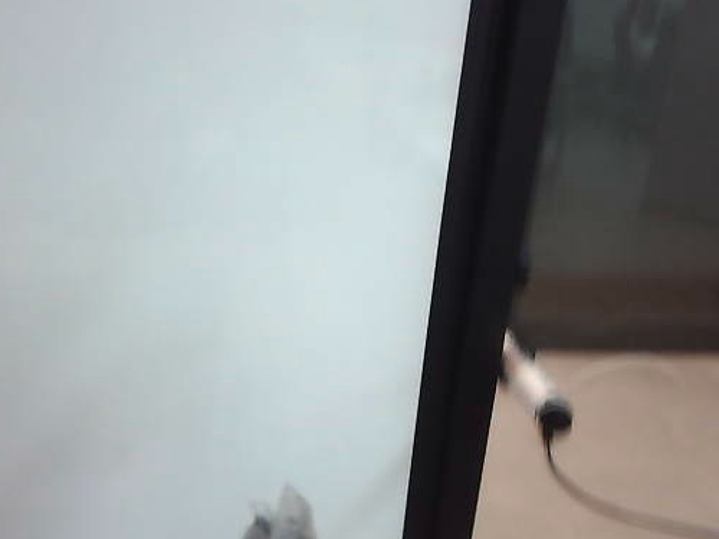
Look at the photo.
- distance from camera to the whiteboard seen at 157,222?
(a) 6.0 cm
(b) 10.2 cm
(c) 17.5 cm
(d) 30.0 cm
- (d)
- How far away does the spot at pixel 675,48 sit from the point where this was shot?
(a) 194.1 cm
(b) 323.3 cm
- (a)
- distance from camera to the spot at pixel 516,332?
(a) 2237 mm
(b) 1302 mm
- (a)
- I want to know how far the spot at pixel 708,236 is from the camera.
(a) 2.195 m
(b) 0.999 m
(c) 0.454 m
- (a)
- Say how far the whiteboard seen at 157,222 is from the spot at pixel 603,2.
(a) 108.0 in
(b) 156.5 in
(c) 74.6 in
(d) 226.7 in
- (c)
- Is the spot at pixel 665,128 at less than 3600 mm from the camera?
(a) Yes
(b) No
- (a)
